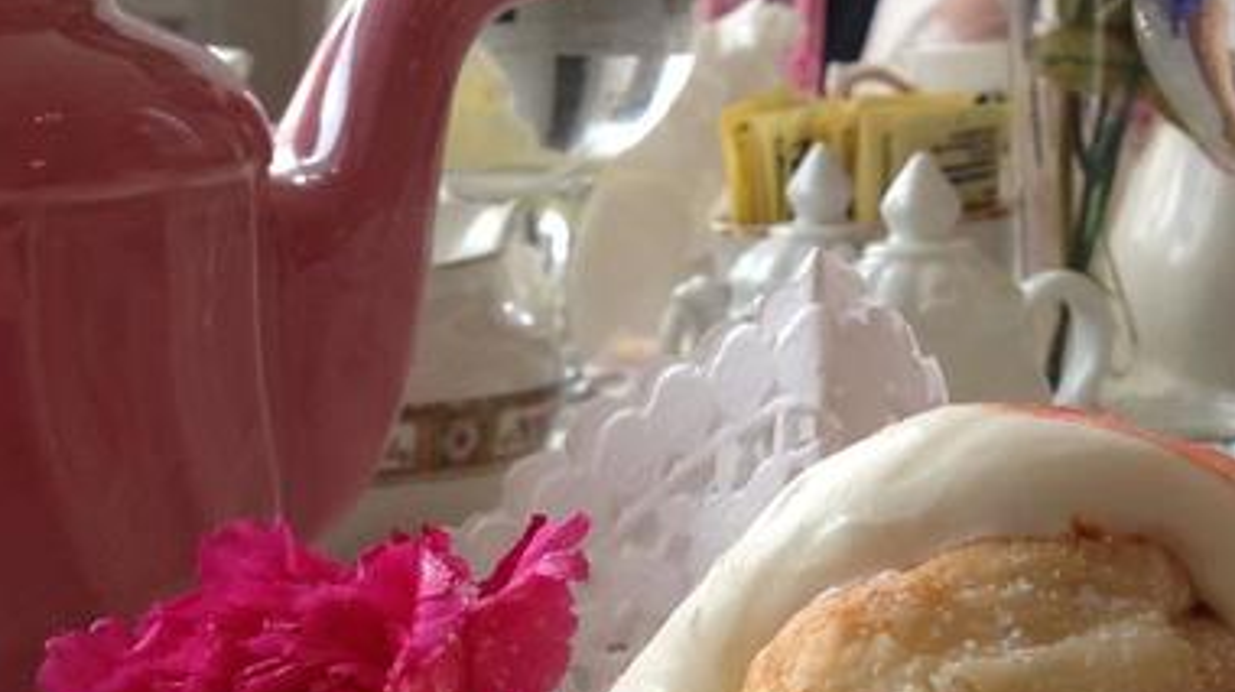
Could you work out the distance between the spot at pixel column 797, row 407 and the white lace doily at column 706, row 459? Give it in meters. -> 0.012 metres.
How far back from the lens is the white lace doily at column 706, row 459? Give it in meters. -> 0.421 metres.
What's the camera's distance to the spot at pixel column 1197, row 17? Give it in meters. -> 0.462 metres.
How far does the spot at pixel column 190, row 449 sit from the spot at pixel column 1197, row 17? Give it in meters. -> 0.148 metres.
